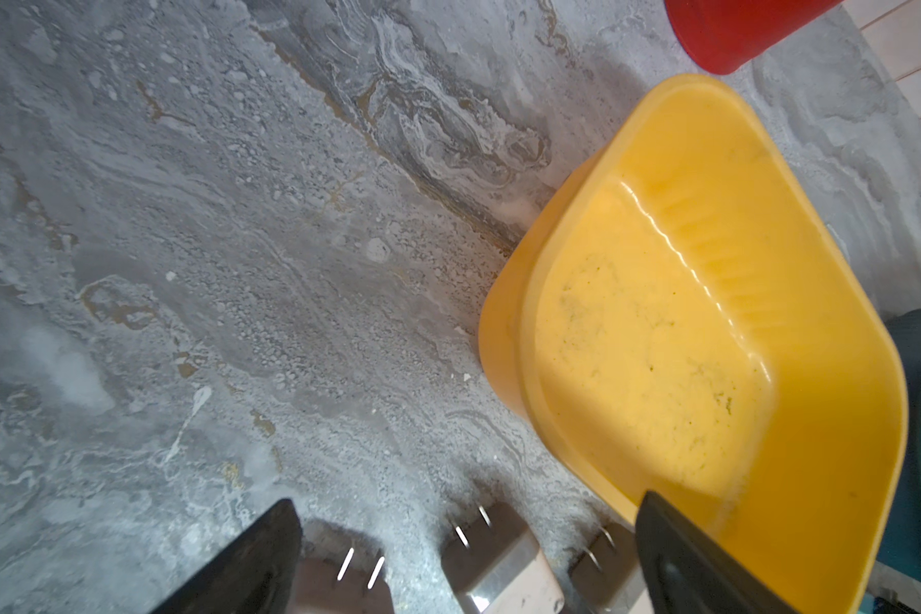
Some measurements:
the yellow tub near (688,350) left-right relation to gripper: right
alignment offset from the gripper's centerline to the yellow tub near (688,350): right: 0.140 m, then down: 0.029 m
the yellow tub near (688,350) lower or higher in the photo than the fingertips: higher
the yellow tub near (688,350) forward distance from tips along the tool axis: 0.122 m
